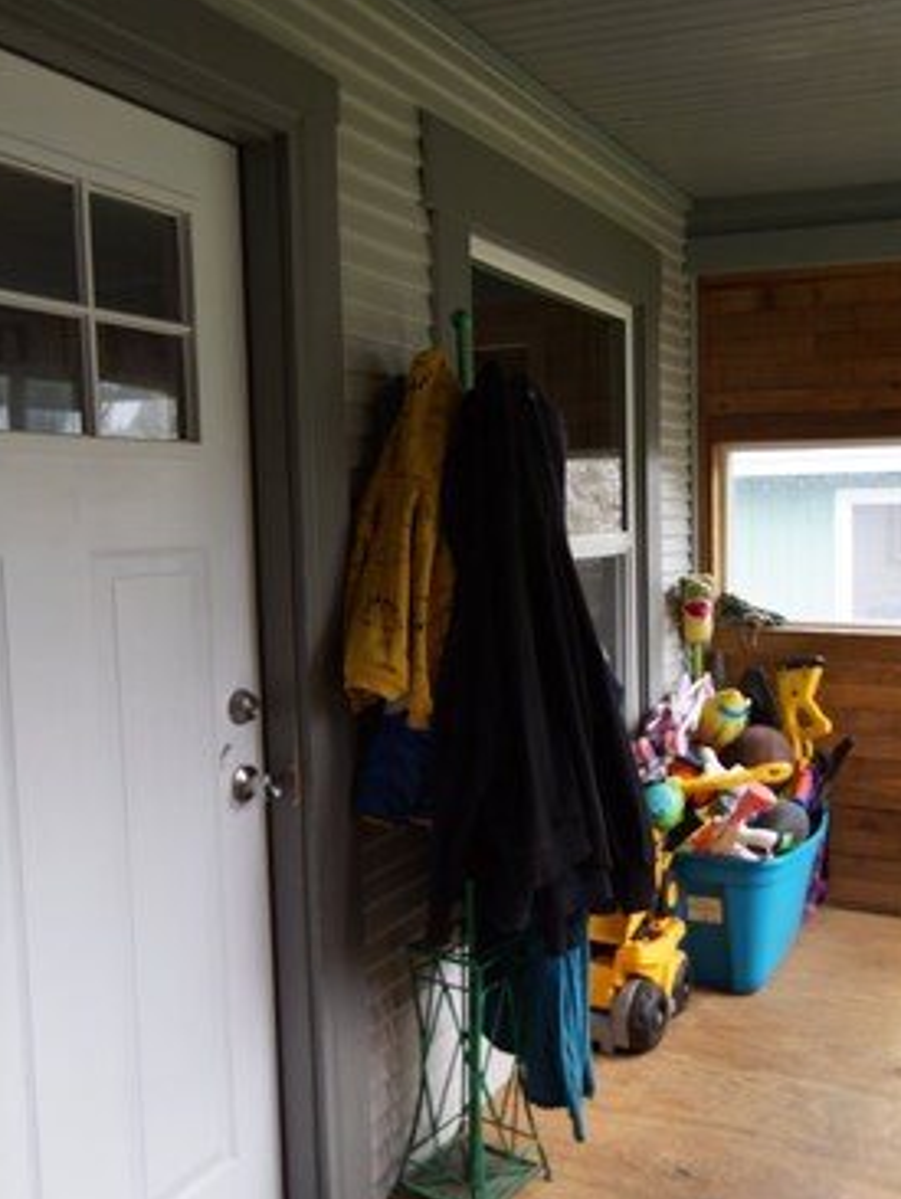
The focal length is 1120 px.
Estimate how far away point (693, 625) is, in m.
3.814
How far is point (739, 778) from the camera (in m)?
3.304
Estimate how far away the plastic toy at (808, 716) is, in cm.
373.8
